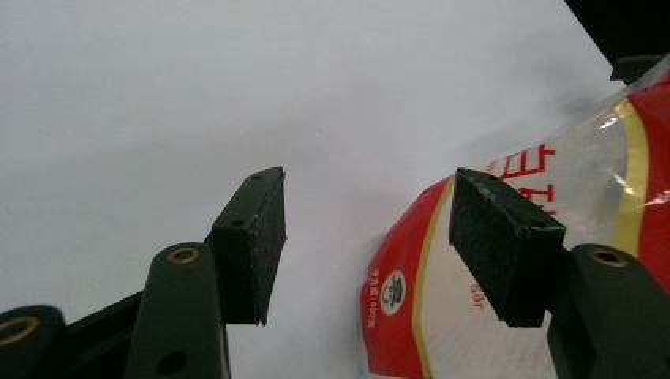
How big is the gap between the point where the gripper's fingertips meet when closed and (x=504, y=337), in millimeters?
65

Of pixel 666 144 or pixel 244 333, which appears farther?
pixel 244 333

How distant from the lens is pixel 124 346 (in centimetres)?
6.2

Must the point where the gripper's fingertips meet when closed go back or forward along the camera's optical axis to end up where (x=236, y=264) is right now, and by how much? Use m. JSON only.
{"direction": "back", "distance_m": 0.039}

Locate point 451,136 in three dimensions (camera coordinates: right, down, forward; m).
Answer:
(0.102, -0.045, 0.296)

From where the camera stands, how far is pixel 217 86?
219mm

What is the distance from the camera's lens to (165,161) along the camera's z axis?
188 millimetres

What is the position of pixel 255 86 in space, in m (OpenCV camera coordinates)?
(-0.053, -0.070, 0.231)

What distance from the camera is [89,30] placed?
0.199 m

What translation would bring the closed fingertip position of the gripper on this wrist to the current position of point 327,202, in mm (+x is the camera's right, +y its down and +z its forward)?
(-14, 2, 108)

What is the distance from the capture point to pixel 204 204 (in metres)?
0.188

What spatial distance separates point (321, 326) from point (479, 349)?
0.092 meters

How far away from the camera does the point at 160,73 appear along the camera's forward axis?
20.7cm

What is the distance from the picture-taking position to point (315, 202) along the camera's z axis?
0.711 ft

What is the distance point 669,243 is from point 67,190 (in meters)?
0.238

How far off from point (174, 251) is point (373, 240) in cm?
16.6

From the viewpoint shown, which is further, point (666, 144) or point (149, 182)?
point (149, 182)

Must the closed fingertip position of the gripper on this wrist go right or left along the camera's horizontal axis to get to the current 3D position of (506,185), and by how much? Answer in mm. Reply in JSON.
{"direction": "right", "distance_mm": 35}

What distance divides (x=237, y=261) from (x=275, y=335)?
12.2cm

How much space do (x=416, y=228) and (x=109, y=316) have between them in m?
0.142

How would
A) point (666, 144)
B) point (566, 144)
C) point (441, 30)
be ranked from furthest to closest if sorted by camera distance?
point (441, 30) > point (566, 144) > point (666, 144)

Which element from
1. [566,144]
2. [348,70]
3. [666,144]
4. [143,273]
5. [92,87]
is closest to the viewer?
[666,144]

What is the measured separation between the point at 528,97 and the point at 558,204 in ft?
0.974

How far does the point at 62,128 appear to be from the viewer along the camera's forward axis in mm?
174

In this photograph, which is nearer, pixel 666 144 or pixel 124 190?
pixel 666 144

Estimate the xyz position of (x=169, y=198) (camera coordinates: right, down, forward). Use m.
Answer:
(-0.087, 0.005, 0.182)

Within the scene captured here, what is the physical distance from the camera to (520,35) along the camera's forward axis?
1.369 feet
